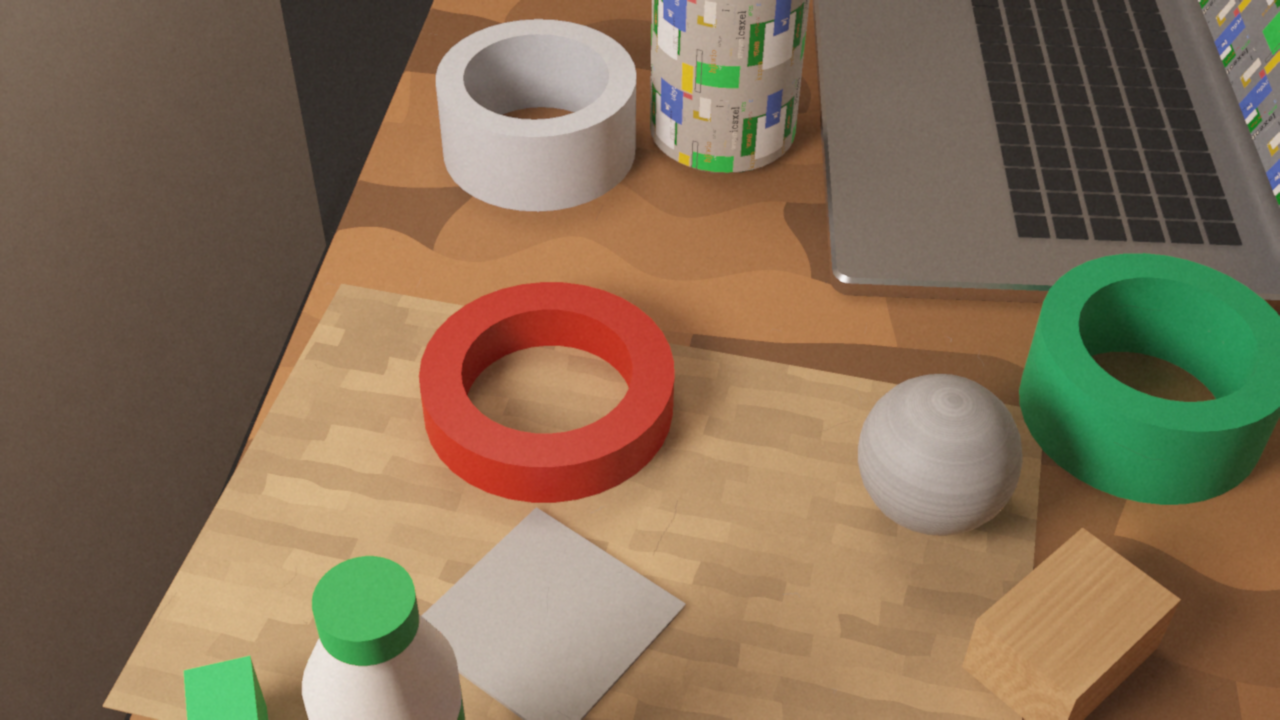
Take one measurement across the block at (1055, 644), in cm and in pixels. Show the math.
Real size ≈ 7.4 cm
Edge pixels: (1000, 698), (1136, 567)
Apparent size = sqrt((1136 - 1000)^2 + (698 - 567)^2) = 189 px
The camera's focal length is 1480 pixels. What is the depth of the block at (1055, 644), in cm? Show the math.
Distance from the camera = focal length * real size / apparent size = 1480 * 7.4 / 189 = 57.9 cm
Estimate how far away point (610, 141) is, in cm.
75.9
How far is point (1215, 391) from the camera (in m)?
0.681
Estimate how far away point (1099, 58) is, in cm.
84.8
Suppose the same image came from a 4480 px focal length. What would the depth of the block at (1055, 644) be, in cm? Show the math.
Distance from the camera = focal length * real size / apparent size = 4480 * 7.4 / 189 = 175.4 cm
